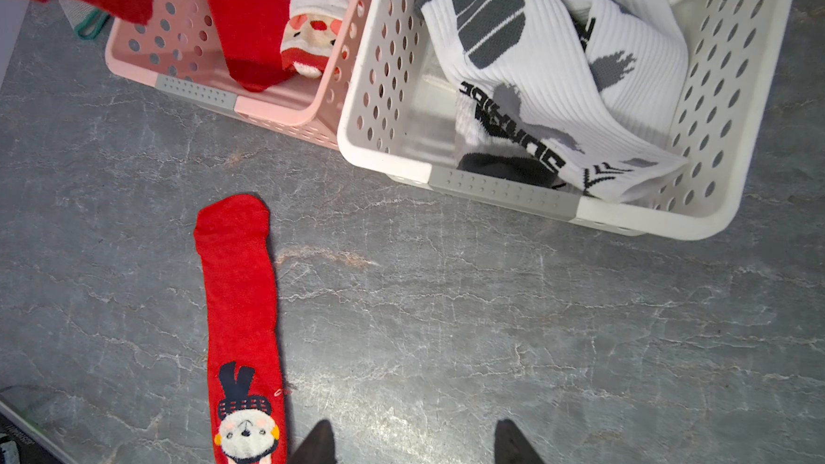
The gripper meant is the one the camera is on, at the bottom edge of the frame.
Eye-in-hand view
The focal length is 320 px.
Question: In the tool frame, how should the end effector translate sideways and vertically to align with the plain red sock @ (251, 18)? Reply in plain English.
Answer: Aligning the claw with the plain red sock @ (251, 18) in the end effector's frame takes 15.5 centimeters to the left and 14.7 centimeters up.

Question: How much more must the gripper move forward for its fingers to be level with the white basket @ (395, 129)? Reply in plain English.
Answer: Around 21.1 centimeters forward.

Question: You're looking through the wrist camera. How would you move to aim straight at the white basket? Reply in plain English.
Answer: 1.5 centimeters to the left and 6.3 centimeters up, then it's aligned.

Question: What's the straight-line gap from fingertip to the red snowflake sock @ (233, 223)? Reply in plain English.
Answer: It measures 29.0 centimeters.

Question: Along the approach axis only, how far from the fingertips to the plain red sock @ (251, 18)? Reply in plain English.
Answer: 29.9 centimeters along the approach axis.

